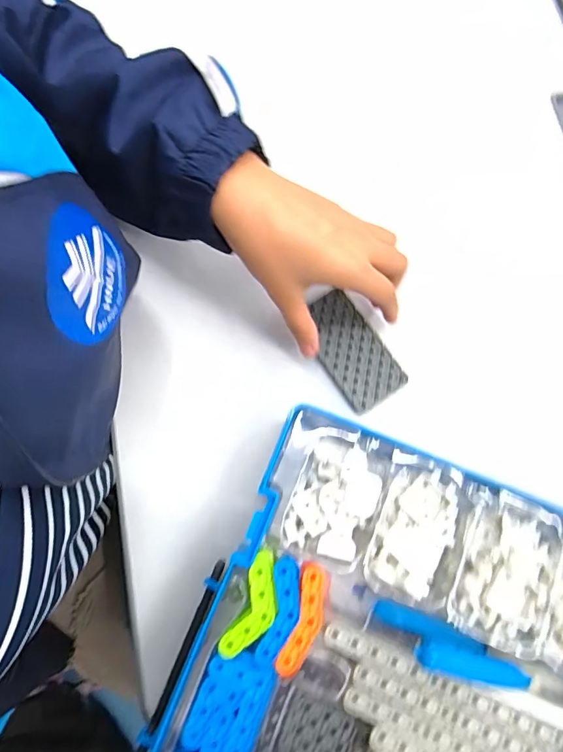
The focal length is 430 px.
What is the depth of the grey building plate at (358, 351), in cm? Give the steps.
Edges: (315, 299), (386, 399)
Real size ≈ 10.0 cm
Size in the image = √((386 − 315)² + (399 − 299)²) = 123 px
Depth = focal length × real size / size in the image = 430 × 10.0 / 123 = 35.0 cm
